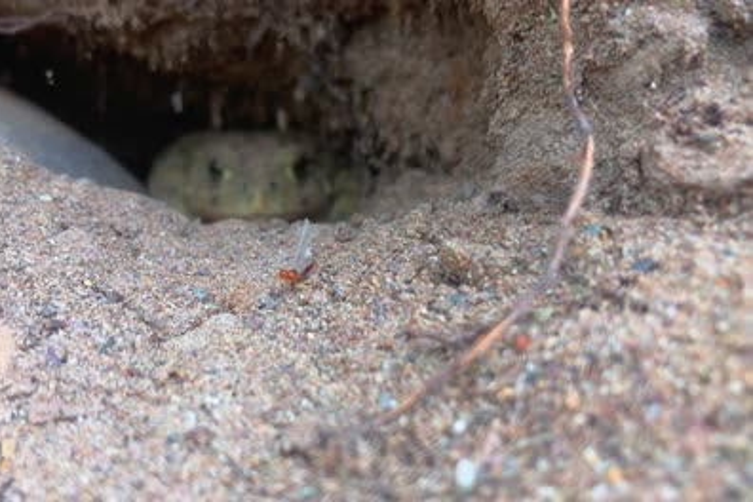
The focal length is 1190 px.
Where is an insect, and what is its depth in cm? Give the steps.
Location: (301, 257)
Edges: (293, 284), (310, 223)
Span in the image = sqrt((310 - 293)^2 + (284 - 223)^2) = 63 px
Real span: about 1.2 cm
Depth = focal length * real span / span in the image = 1190 * 1.2 / 63 = 22.7 cm
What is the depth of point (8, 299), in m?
0.21
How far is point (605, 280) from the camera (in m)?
0.19
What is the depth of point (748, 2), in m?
0.21
